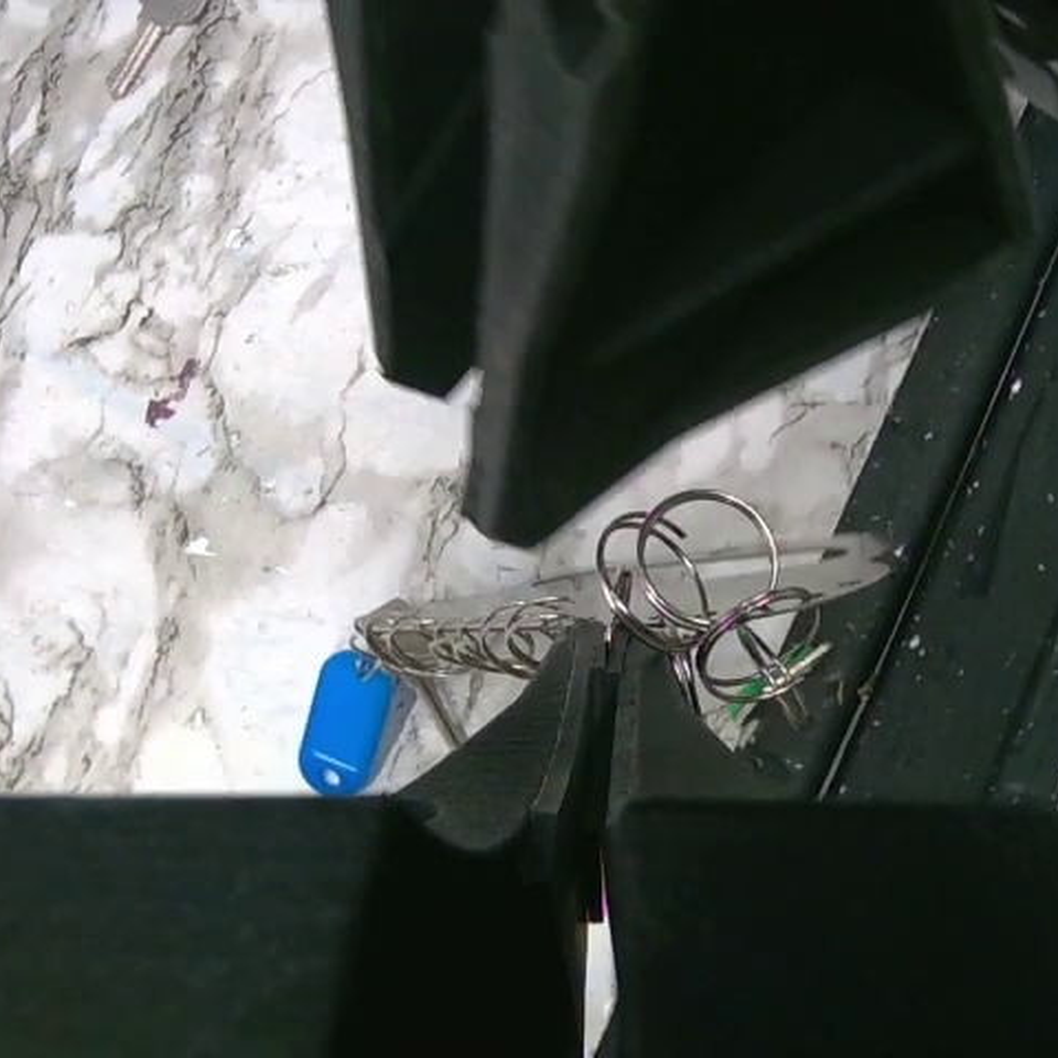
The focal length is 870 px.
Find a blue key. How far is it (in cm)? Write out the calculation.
Location: (340, 754)
Edge pixels: (310, 715), (385, 735)
Size in pixels = sqrt((385 - 310)^2 + (735 - 715)^2) = 78 px
True size: about 2.2 cm
Distance = focal length * true size / size in pixels = 870 * 2.2 / 78 = 24.5 cm
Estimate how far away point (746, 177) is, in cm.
9.2
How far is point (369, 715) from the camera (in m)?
0.246
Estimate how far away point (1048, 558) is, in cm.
26.6
